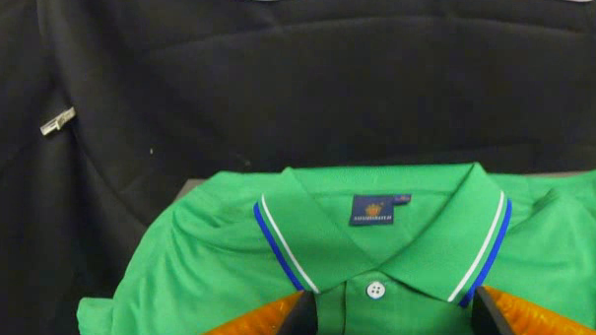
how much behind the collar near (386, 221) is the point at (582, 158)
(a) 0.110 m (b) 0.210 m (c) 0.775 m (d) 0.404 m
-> d
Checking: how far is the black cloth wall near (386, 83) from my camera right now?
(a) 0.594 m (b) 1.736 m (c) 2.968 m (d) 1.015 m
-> a
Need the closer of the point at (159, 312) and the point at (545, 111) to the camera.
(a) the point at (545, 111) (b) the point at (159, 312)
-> b
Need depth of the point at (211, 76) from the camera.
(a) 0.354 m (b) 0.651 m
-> b
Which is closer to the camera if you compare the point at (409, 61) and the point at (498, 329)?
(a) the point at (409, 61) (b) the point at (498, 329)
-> b
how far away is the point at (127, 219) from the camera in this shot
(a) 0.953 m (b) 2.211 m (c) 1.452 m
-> a
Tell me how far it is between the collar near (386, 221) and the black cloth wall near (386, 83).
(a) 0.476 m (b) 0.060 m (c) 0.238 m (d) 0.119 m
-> a
